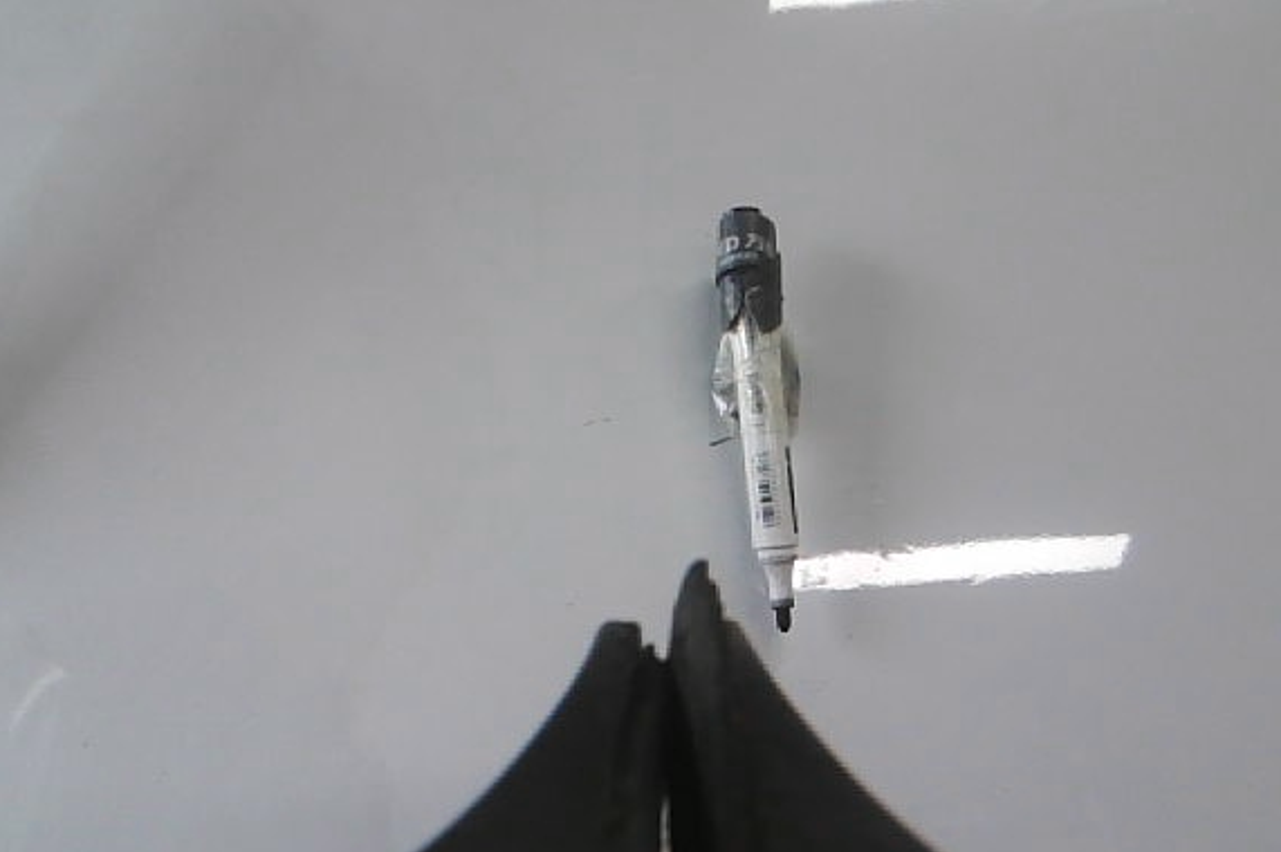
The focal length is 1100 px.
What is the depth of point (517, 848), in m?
0.074
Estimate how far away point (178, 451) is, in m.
0.378
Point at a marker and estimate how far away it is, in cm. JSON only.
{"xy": [759, 422], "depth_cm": 35.1}
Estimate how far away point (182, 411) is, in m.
0.381
